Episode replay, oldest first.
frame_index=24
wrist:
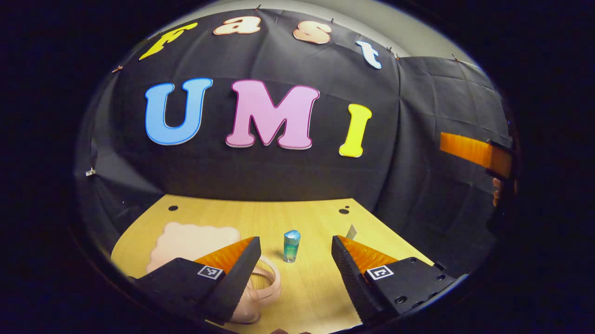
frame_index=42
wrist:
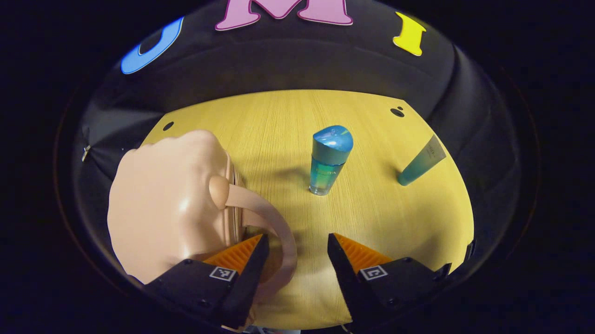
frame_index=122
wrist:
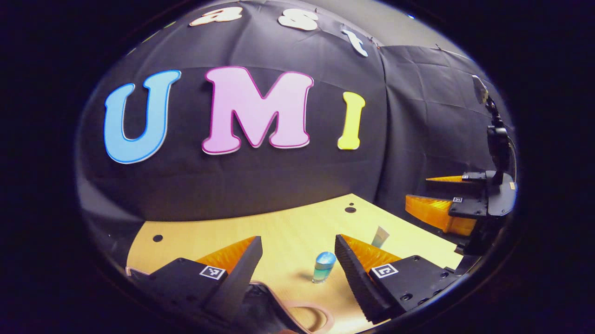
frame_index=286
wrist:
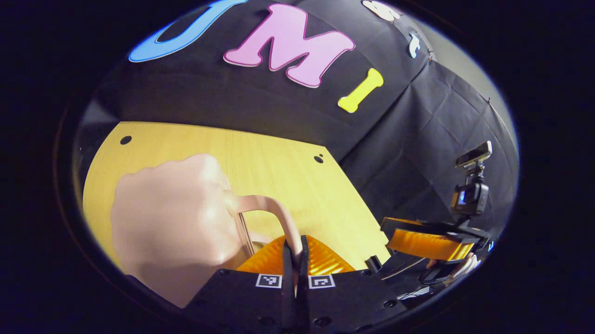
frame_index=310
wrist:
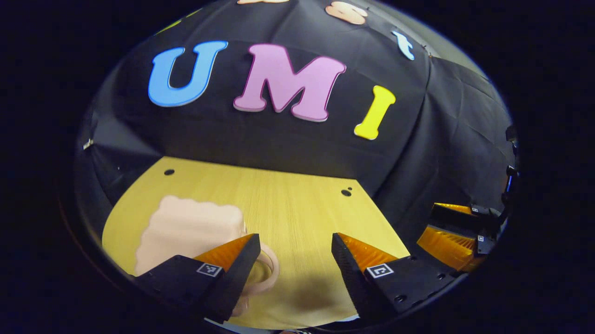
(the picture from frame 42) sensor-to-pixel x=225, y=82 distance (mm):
352
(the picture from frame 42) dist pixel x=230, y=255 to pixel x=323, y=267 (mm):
157
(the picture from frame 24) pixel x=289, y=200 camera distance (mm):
699
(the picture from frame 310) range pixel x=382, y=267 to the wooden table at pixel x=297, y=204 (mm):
514
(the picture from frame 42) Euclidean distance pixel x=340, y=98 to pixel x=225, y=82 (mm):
365
